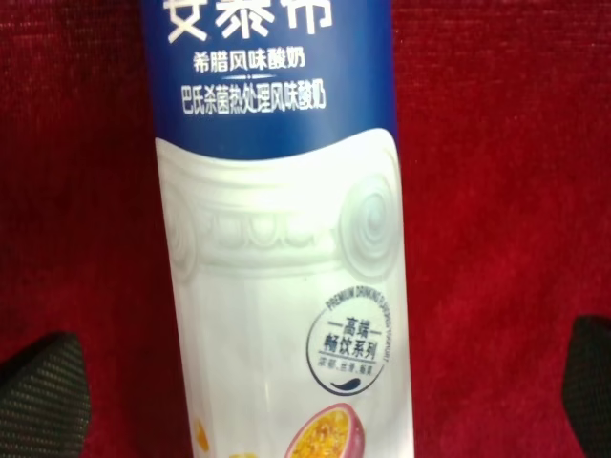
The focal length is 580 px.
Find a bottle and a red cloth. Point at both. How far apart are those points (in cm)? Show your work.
Bottle: at (272, 91), depth ≈ 9.3 cm
Red cloth: at (503, 81), depth ≈ 14.7 cm
Offset across the image ≈ 5.7 cm
Depth offset = 14.7 − 9.3 = 5.4 cm
Straight-line distance = √(offset across the image² + depth offset²) = √(5.7² + 5.4²) = 7.9 cm
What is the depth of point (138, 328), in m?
0.14
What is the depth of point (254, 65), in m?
0.09
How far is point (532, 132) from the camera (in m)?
0.15
